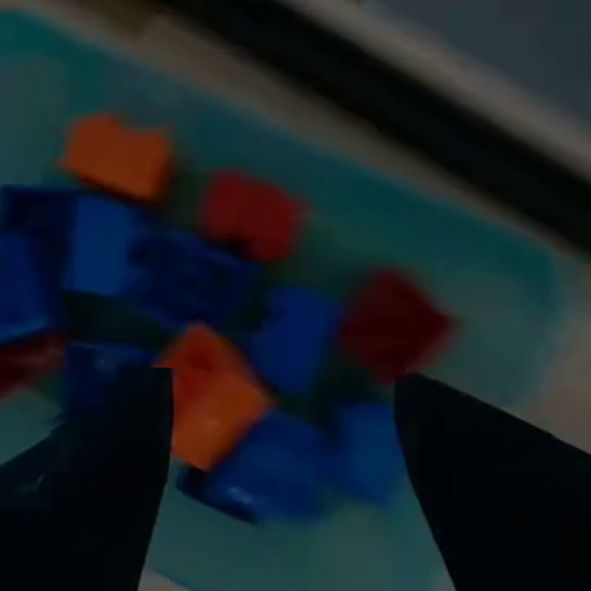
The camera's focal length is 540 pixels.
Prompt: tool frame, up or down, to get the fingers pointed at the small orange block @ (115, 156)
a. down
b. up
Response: b. up

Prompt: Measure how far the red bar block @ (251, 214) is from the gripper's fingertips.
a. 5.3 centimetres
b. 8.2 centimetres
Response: b. 8.2 centimetres

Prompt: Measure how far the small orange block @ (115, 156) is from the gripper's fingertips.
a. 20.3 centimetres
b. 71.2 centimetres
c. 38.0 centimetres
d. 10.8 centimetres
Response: d. 10.8 centimetres

